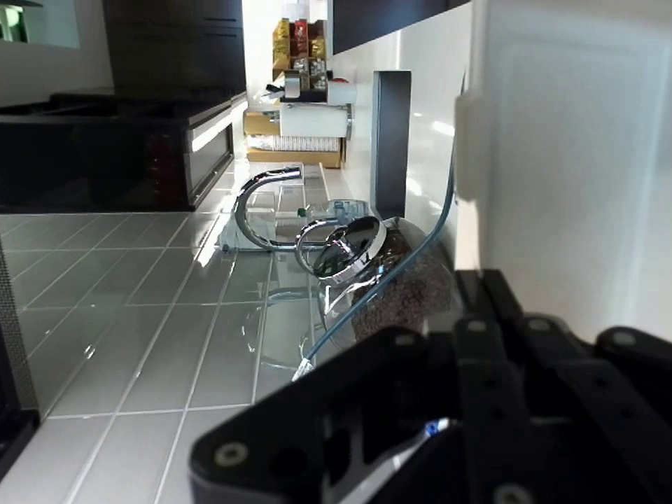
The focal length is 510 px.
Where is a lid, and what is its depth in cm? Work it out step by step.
Location: (355, 242)
Endpoints: (320, 278), (378, 220)
Size in the image = sqrt((378 - 320)^2 + (278 - 220)^2) = 82 px
Real size: about 12.5 cm
Distance from the camera = focal length * real size / size in the image = 510 * 12.5 / 82 = 77.7 cm
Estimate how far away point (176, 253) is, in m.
1.530
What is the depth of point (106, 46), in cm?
407.6
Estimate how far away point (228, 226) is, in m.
1.521
